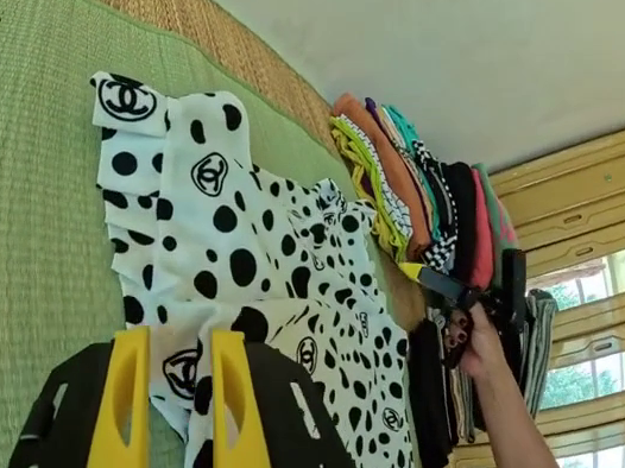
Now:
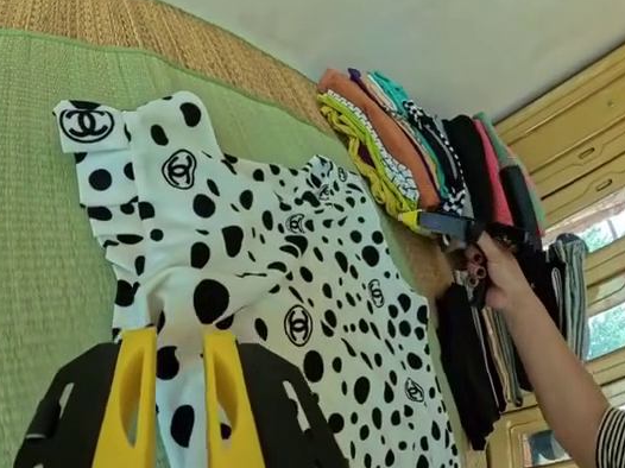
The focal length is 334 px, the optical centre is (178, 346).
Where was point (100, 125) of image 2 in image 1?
[140, 104]
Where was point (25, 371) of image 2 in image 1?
[40, 369]
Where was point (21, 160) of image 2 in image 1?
[54, 127]
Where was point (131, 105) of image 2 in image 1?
[171, 92]
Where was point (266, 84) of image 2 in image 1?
[288, 98]
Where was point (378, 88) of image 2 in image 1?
[390, 122]
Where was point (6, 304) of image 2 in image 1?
[24, 290]
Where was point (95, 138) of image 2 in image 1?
[132, 117]
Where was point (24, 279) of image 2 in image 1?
[46, 263]
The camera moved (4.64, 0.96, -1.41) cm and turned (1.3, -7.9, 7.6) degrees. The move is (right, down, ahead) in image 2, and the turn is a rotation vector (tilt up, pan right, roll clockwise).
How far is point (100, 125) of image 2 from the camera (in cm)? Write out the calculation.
Same point in image 1: (140, 104)
Lens distortion: too large to triangulate
Depth: about 23.7 cm
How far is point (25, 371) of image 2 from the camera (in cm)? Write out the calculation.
Same point in image 1: (40, 369)
Lens distortion: too large to triangulate
Depth: about 19.3 cm
